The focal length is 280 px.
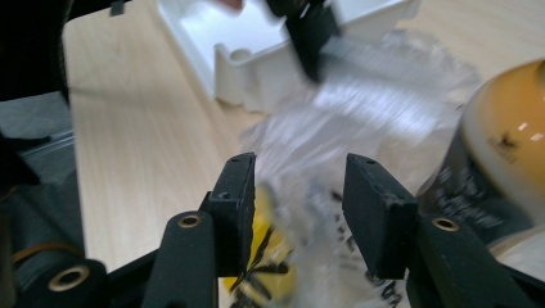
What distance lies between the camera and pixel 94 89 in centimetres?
33.0

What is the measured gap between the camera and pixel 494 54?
30.2 cm

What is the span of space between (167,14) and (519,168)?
0.411 m

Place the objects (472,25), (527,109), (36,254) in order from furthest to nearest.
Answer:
(472,25), (36,254), (527,109)

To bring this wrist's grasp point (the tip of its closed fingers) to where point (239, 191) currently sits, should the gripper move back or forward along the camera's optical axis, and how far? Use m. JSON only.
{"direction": "back", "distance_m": 0.035}

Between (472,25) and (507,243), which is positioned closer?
(507,243)

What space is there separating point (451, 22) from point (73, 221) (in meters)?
0.517

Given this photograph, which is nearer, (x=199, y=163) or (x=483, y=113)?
(x=483, y=113)

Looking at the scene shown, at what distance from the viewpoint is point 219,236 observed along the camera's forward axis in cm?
7.5

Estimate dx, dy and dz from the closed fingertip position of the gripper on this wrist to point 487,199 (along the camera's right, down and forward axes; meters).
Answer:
(0.080, 0.010, 0.002)

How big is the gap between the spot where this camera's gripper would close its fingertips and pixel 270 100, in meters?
0.155

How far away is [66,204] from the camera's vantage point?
1.120 ft

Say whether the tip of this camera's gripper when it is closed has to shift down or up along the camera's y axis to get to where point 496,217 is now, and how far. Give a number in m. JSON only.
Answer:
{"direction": "down", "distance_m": 0.019}

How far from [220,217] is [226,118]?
0.713 ft

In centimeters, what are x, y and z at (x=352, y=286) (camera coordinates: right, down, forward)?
(4.9, 7.9, 16.6)

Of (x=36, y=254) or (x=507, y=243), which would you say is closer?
(x=507, y=243)

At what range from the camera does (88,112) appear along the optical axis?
308 mm

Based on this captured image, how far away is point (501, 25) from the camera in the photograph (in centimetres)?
33.1

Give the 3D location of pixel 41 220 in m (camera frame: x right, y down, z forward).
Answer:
(-0.265, 0.075, 0.319)

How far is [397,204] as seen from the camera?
0.227ft

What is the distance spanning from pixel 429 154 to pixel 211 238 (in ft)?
0.694

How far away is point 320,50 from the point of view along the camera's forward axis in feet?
0.436

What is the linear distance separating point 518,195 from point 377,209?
6.8 centimetres

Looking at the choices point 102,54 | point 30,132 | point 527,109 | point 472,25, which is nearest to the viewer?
point 527,109

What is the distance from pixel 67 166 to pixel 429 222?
119.0cm

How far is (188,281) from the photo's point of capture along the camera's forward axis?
51 millimetres

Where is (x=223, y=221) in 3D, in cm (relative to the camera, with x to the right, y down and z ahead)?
(-1.3, 1.8, 7.4)
